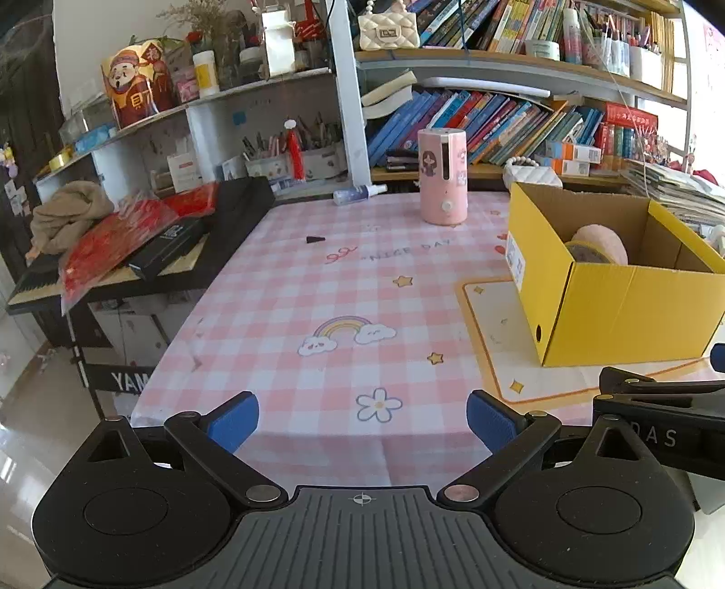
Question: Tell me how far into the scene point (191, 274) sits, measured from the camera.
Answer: 53.4 centimetres

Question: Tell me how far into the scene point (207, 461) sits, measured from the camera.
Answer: 6.9 centimetres

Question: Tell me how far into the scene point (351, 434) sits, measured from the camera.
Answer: 27.0 centimetres

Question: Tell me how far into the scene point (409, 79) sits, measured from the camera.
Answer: 62.7 centimetres

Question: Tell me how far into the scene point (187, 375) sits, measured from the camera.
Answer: 34.2 centimetres

